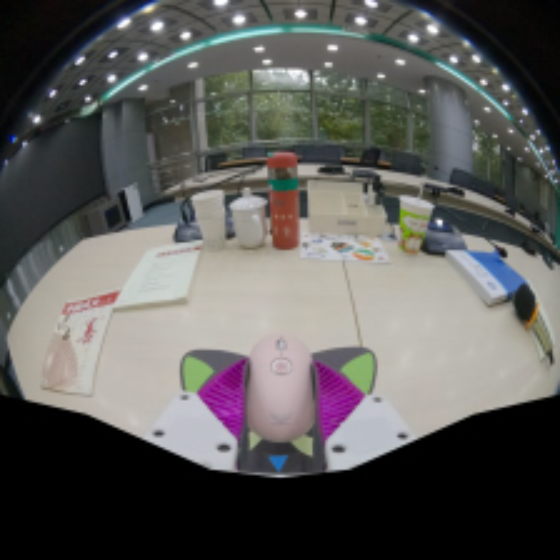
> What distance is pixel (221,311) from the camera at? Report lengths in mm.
Depth: 347 millimeters.
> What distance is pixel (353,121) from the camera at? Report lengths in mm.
Depth: 3785 millimeters.
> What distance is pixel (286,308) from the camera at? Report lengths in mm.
Depth: 348 millimeters.
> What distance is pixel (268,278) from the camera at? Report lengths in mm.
Depth: 418 millimeters.
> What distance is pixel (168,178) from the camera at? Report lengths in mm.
Depth: 4358 millimeters.
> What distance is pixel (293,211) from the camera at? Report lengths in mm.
Depth: 468 millimeters.
